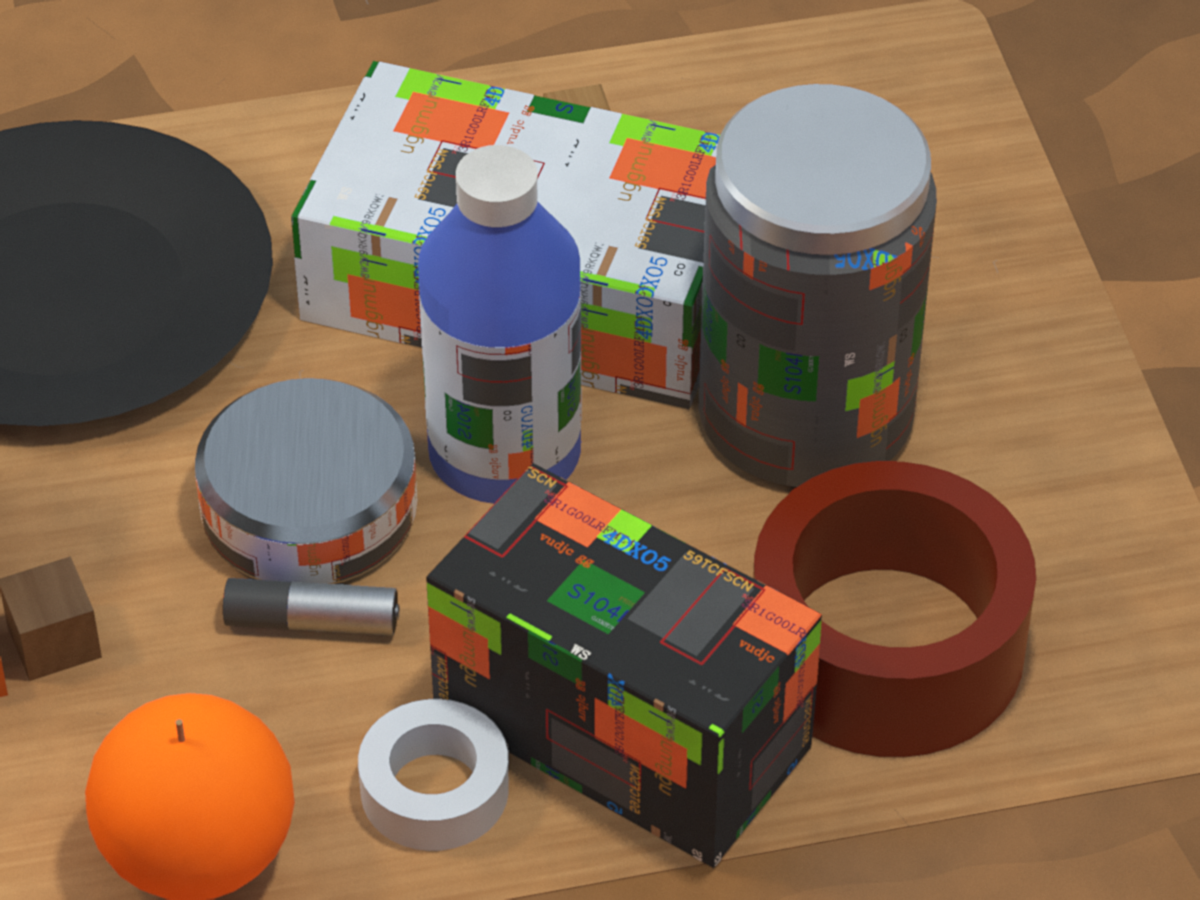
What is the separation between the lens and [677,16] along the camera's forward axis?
5.105ft

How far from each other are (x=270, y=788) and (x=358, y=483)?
159mm

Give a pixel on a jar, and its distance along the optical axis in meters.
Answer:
[814,282], 1.275 meters

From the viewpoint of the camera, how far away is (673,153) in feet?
4.62

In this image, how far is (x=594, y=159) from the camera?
1.40m

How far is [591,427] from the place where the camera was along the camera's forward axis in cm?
139.0

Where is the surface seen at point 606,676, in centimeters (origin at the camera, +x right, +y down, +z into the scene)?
(0.2, 7.9, 120.6)

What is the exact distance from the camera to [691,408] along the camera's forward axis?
1.40 m

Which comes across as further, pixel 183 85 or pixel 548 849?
pixel 183 85

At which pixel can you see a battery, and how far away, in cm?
(310, 606), 130.8 cm

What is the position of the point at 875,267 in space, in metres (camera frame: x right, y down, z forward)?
(0.102, -0.067, 1.275)

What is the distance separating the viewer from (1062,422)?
1392mm

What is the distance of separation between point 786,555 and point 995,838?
129 millimetres

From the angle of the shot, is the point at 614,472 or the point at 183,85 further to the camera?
the point at 183,85

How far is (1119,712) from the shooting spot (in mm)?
1295

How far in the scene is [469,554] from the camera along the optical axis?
1.24 metres

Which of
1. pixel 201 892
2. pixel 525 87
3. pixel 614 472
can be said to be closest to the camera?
pixel 201 892

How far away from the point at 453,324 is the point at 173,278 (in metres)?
0.19

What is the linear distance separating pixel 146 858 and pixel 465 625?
141mm
